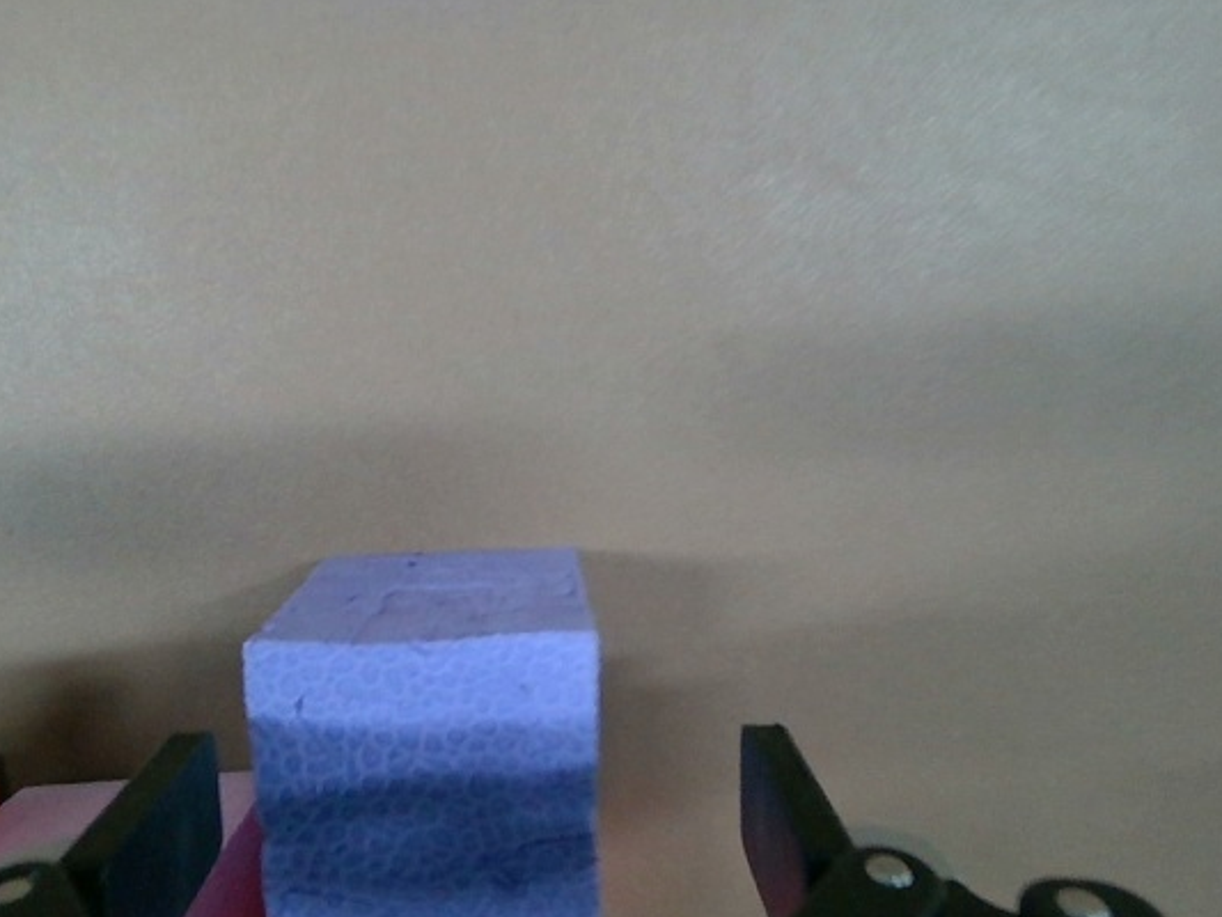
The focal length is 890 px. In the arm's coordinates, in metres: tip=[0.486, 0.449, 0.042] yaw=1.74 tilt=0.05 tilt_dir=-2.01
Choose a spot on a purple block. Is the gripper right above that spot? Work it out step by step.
Purple block: pixel (425, 743)
Where the gripper would land: (483, 739)
Error right in the picture: about -0.007 m
Error up in the picture: about 0.008 m
Picture right, in the arm's axes = (cos(yaw), sin(yaw)) = (cos(1.74), sin(1.74)) = (-0.168, 0.986)
Picture up, in the arm's axes = (-sin(yaw), cos(yaw)) = (-0.986, -0.168)
Move = error right * picture right + error up * picture up = -0.007 * (-0.168, 0.986) + 0.008 * (-0.986, -0.168) = (-0.007, -0.008) m
Goal = tip + move = (0.486, 0.449) + (-0.007, -0.008) = (0.479, 0.441) m
Length of the move = sqrt((-0.007)^2 + (-0.008)^2) = 0.011 m
Lined up (within 0.02 m)? 0.011 < 0.02, so yes
